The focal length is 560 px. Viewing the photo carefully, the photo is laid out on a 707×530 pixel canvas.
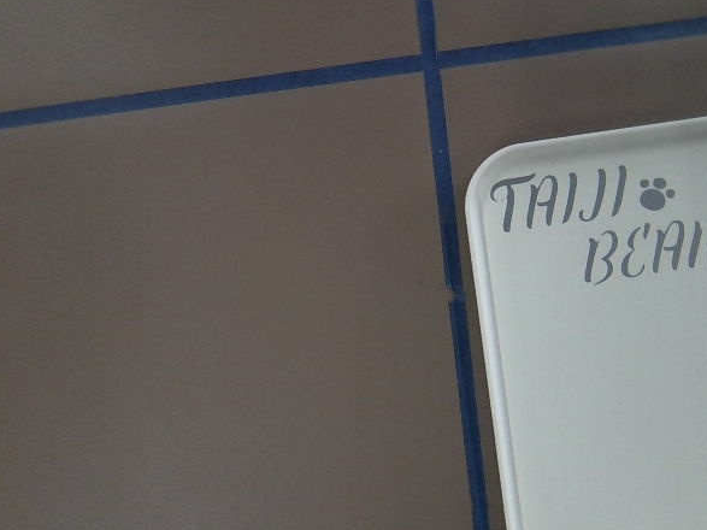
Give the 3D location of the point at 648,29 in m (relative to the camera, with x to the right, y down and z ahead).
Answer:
(0.168, -0.135, 0.321)

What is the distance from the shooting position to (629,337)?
0.328 metres

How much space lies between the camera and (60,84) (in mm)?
339

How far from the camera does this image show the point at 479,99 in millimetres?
327

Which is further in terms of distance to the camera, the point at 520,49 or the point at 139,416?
the point at 139,416

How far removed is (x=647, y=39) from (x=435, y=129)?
0.427 feet

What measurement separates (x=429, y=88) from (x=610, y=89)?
10.3 cm

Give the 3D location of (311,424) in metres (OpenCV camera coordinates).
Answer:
(-0.026, 0.098, 0.342)

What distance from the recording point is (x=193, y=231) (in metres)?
0.340

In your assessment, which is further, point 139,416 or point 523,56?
point 139,416

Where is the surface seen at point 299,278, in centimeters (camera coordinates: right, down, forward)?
(-3.3, 0.8, 33.8)

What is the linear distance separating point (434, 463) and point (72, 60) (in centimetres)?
32.6

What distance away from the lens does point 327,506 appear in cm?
34.4

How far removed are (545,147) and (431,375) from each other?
0.484 ft

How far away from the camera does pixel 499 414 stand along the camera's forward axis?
1.081ft

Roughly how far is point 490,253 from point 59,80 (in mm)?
278

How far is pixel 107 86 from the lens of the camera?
338 millimetres

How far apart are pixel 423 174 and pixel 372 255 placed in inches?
2.23

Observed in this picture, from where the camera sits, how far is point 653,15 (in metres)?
0.320

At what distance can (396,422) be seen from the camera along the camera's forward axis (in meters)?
0.339
